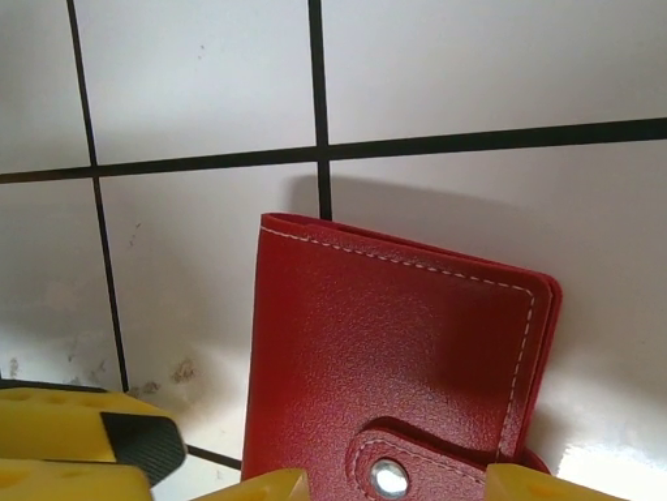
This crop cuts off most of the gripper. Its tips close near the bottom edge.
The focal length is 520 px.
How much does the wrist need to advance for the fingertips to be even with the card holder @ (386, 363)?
The card holder @ (386, 363) is 1.2 in ahead.
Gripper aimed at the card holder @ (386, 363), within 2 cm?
Yes.
